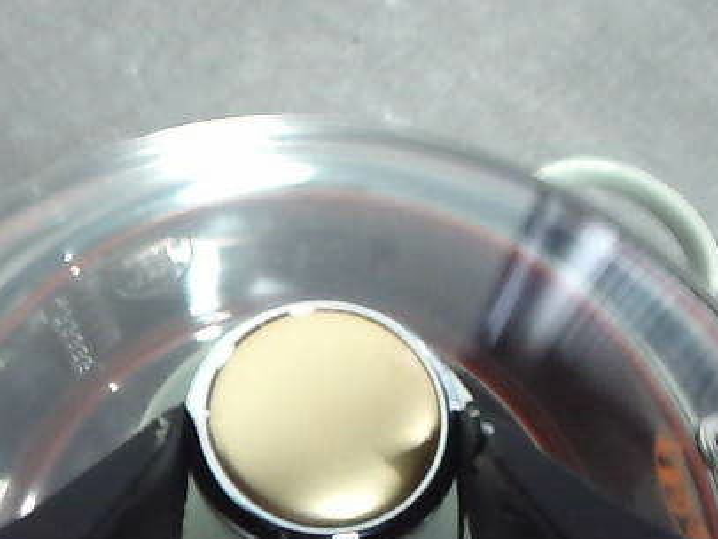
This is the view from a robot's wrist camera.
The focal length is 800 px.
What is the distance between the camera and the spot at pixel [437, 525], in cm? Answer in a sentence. The camera sees the spot at pixel [437, 525] at a depth of 12.8 cm.
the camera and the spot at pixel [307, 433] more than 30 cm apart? no
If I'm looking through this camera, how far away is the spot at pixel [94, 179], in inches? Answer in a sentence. The spot at pixel [94, 179] sits 9.1 in from the camera.
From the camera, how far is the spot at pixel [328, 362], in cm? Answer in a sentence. In camera coordinates, the spot at pixel [328, 362] has a depth of 12.8 cm.
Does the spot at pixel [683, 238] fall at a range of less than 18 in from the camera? yes
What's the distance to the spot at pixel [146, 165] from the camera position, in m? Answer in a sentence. Relative to the camera, the spot at pixel [146, 165] sits at a depth of 0.237 m.
